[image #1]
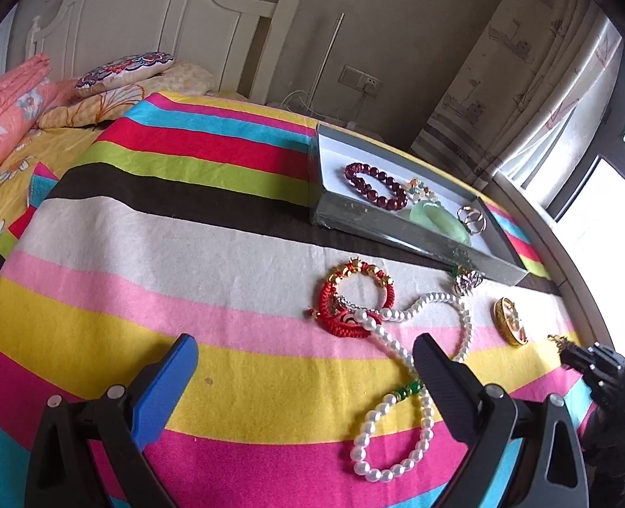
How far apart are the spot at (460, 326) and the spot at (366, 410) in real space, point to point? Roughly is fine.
5 in
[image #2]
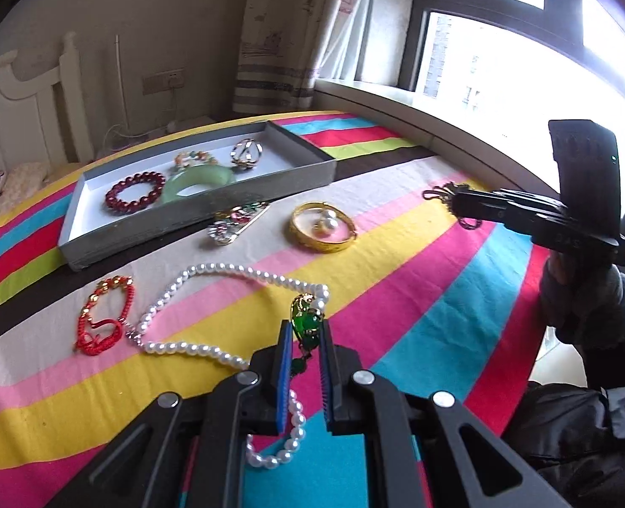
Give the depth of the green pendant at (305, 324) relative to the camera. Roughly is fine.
5 in
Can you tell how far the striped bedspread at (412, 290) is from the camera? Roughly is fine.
8 in
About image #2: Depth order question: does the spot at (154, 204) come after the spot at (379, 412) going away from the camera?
yep
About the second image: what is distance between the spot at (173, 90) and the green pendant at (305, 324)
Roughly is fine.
45 in
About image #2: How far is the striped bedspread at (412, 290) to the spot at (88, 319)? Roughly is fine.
10 in
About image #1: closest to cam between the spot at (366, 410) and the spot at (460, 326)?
the spot at (366, 410)
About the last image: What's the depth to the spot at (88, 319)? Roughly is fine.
5 in
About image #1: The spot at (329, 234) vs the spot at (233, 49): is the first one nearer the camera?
yep
